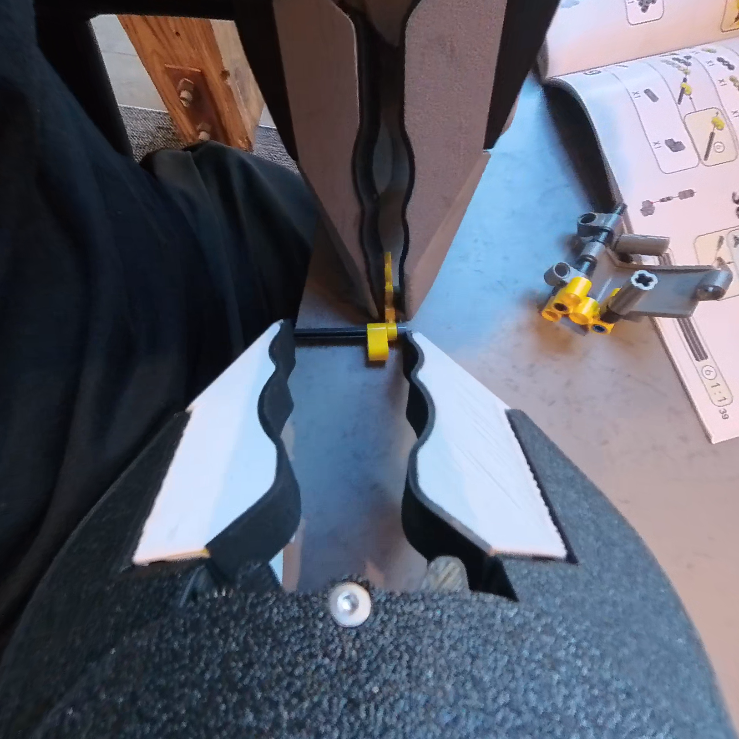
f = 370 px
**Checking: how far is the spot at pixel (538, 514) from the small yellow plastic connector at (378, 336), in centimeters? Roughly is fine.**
9 cm

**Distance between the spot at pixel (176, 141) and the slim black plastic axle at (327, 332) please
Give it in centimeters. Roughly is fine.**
111 cm

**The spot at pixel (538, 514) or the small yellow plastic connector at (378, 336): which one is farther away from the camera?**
The small yellow plastic connector at (378, 336)

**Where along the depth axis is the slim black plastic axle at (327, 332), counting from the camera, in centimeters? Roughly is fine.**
15 cm

